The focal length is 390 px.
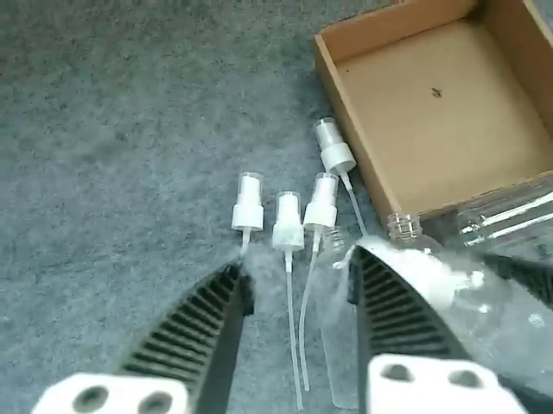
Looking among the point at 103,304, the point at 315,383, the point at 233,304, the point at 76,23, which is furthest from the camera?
the point at 76,23

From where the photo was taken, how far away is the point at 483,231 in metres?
0.28

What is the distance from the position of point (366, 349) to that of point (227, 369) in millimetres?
38

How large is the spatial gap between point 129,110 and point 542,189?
32.6cm

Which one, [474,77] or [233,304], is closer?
[233,304]

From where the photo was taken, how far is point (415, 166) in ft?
0.97

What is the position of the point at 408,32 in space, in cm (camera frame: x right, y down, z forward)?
(10.8, -14.3, 32.0)

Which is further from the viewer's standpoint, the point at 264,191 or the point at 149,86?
the point at 149,86

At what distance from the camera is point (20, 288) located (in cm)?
29.5

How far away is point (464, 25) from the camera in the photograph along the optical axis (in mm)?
322

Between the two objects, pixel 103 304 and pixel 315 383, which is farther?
pixel 103 304

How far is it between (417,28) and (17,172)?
347 millimetres

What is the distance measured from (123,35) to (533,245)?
0.37 meters

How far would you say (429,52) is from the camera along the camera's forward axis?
0.32 m

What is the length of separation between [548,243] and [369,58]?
192mm

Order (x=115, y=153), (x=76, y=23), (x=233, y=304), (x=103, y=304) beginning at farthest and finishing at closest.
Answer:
(x=76, y=23) > (x=115, y=153) > (x=103, y=304) > (x=233, y=304)

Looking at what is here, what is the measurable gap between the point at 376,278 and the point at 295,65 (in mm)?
252

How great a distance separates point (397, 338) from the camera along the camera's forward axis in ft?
0.29

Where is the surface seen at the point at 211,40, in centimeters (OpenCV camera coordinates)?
(-5.5, -14.3, 33.8)

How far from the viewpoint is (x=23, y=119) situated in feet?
1.09

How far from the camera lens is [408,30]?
31.8cm

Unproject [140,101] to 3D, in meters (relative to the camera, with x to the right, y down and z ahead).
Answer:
(-0.113, -0.089, 0.328)

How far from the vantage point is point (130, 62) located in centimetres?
33.8
